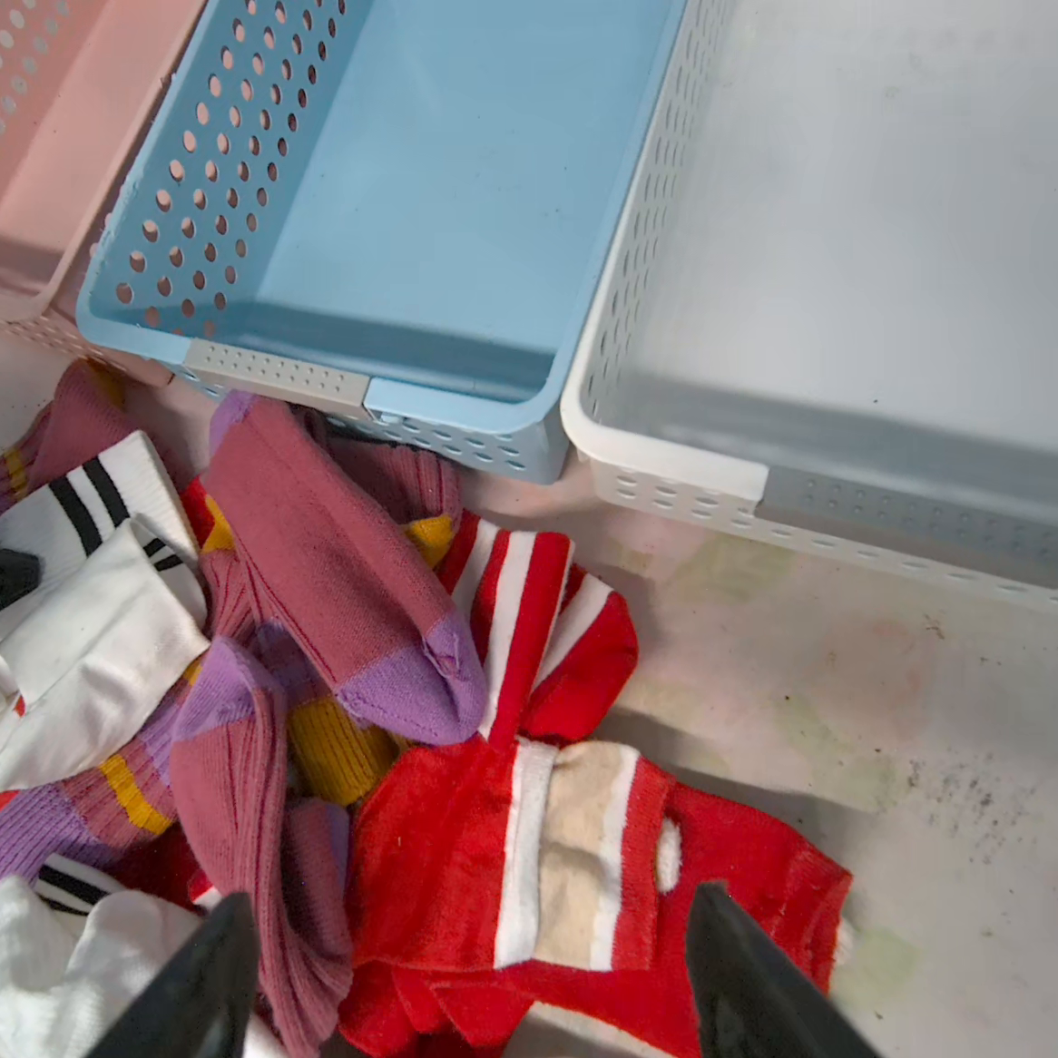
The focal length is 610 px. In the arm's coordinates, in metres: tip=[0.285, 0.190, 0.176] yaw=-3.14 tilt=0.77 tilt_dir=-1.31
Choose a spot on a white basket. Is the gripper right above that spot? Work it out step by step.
White basket: pixel (947, 349)
Spot straight below the gripper: (550, 820)
Offset right in the image: about 0.166 m
Offset up in the image: about 0.173 m
Image right, in the arm's axes = (cos(yaw), sin(yaw)) = (cos(-3.14), sin(-3.14)) = (-1.000, -0.002)
Image up, in the arm's axes = (-sin(yaw), cos(yaw)) = (0.002, -1.000)
Move = offset right * image right + offset up * image up = 0.166 * (-1.000, -0.002) + 0.173 * (0.002, -1.000) = (-0.166, -0.173) m
New position = tip + move = (0.285, 0.190) + (-0.166, -0.173) = (0.119, 0.017) m
Length of the move = sqrt((-0.166)^2 + (-0.173)^2) = 0.240 m
Lined up (within 0.02 m)? 0.240 >= 0.02, so no
